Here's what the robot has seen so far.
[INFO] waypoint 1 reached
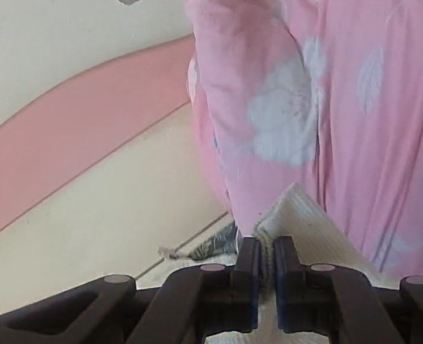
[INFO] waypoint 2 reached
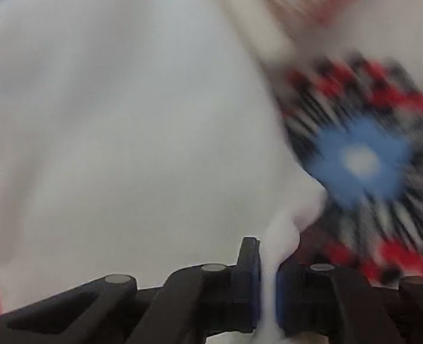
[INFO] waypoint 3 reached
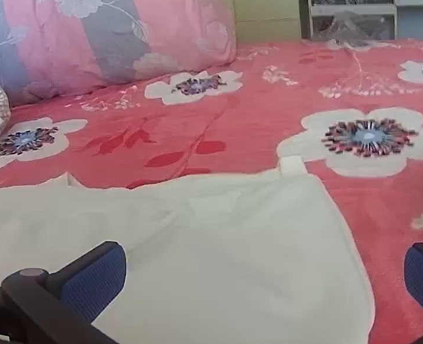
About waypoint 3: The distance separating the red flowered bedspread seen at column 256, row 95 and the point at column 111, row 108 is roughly 12 inches.
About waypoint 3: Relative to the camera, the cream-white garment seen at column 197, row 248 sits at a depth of 14 inches.
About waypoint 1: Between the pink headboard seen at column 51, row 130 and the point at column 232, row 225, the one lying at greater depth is the pink headboard seen at column 51, row 130.
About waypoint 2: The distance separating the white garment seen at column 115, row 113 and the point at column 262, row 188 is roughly 3 inches.
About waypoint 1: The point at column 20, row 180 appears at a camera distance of 29 inches.
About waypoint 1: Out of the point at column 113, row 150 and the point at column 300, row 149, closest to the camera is the point at column 300, row 149.
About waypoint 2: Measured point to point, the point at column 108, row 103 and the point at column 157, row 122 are 1 inch apart.
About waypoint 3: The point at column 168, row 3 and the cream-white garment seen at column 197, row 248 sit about 32 inches from each other.
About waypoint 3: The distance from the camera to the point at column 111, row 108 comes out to 36 inches.
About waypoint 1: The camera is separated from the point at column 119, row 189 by 29 inches.
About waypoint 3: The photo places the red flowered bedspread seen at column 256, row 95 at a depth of 33 inches.
